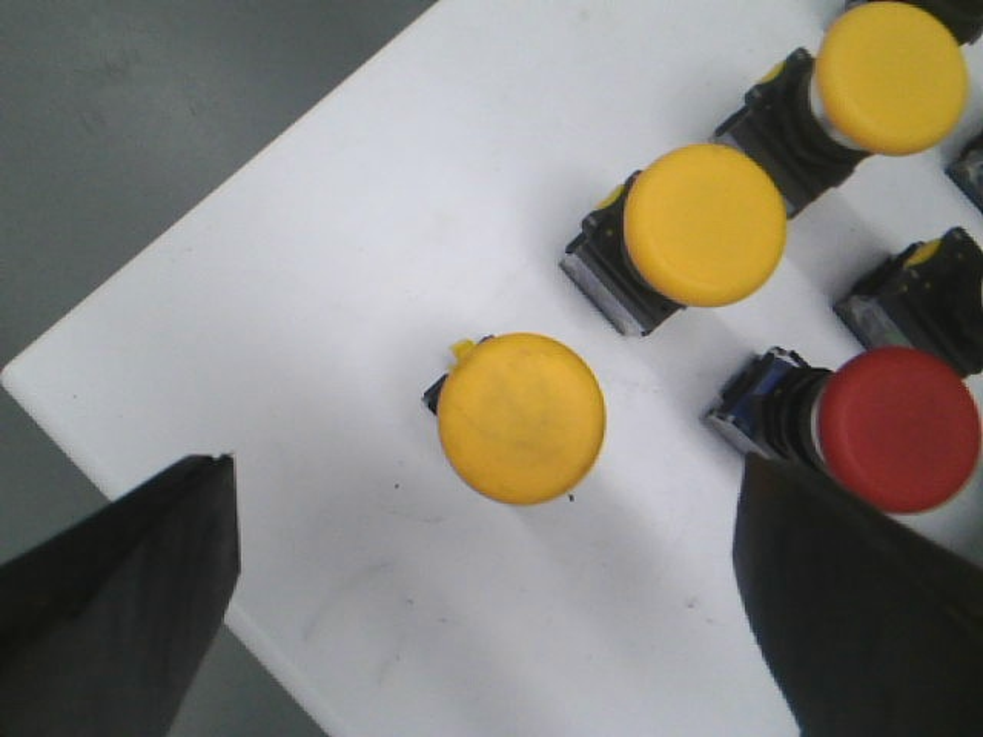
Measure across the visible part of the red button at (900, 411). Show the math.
Actual size ~ 3.8 cm
Edges: (900, 347), (900, 512)
Size in the image = 512 - 347 = 165 px
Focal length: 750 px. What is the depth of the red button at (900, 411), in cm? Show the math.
Distance from the camera = focal length * actual size / size in the image = 750 * 3.8 / 165 = 17.3 cm
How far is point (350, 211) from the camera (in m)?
0.240
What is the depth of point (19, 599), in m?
0.065
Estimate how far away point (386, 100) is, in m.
0.244
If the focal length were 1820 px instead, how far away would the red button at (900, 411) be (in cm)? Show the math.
Distance from the camera = focal length * actual size / size in the image = 1820 * 3.8 / 165 = 41.9 cm
